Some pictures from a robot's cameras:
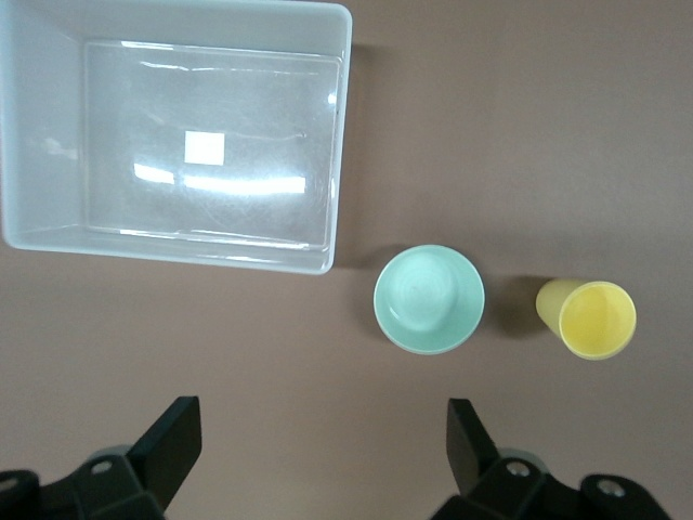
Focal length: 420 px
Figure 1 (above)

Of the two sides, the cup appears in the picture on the right.
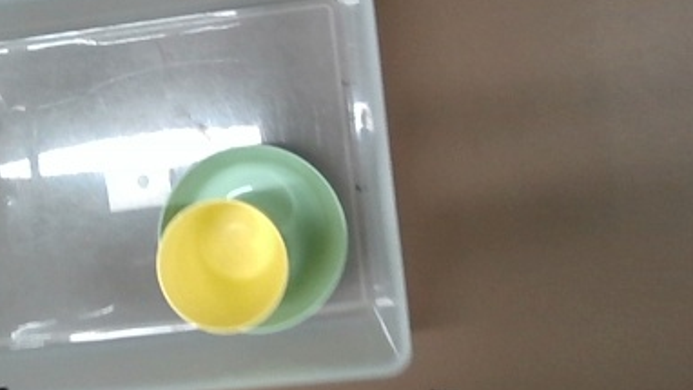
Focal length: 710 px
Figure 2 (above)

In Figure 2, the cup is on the left.
